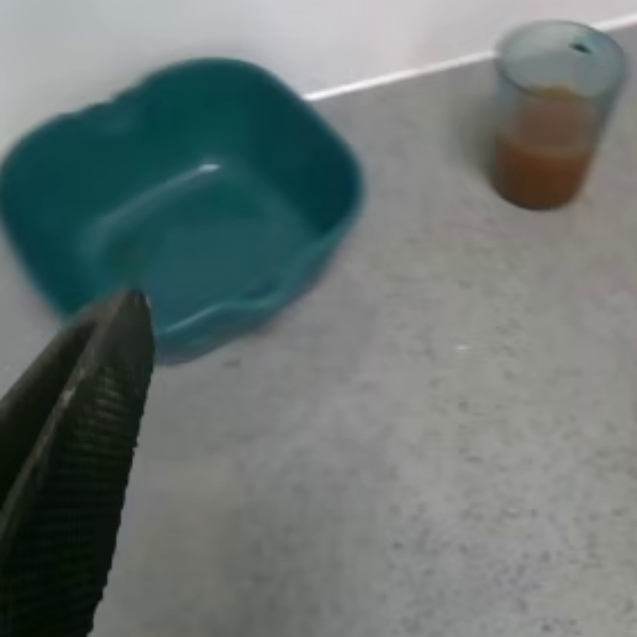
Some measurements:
width across the cup:
7.4cm
length of the cup:
12.5cm
the cup distance to camera:
46.3cm
